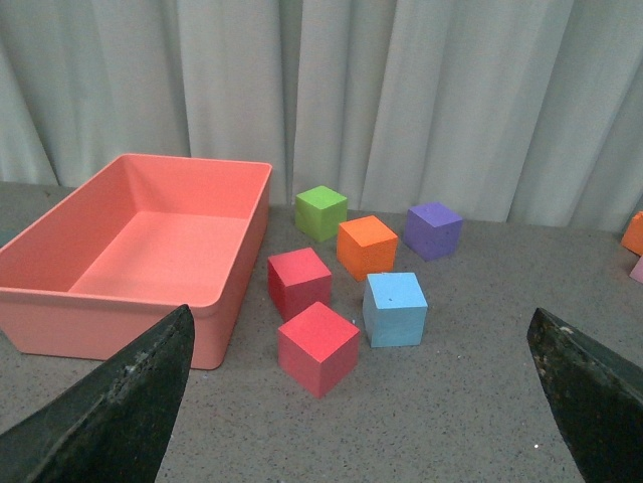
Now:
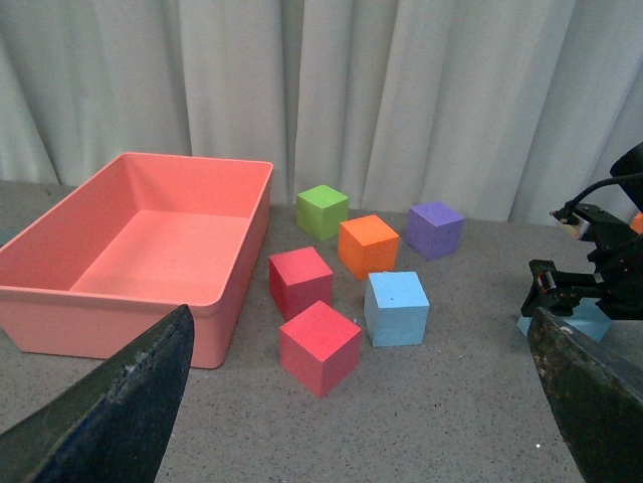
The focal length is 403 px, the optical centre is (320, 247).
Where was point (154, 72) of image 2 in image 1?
[153, 74]
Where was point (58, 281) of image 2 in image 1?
[57, 282]
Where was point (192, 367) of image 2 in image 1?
[191, 368]
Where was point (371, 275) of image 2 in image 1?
[369, 276]
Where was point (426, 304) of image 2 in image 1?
[424, 305]
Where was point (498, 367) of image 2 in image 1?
[497, 368]
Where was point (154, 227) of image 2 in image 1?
[153, 228]
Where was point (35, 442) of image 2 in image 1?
on the gripper
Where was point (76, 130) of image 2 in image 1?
[75, 131]
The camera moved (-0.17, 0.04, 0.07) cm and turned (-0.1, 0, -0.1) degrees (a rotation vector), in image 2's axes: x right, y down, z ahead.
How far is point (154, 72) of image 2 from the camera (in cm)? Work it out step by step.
Match in image 1: (153, 74)
Lens distortion: small
Without the rotation = (153, 74) rotated by (0.1, 0, 0.1) degrees = (153, 73)
Disparity in x = 153 - 154 = -1 px, too small to triangulate
Depth by eye: about 62.1 cm
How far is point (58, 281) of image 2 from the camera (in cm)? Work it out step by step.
Match in image 1: (57, 282)
Lens distortion: small
Without the rotation = (57, 282) rotated by (0.1, 0, 0.1) degrees = (57, 281)
Disparity in x = 57 - 58 = -1 px, too small to triangulate
Depth by eye: about 48.4 cm
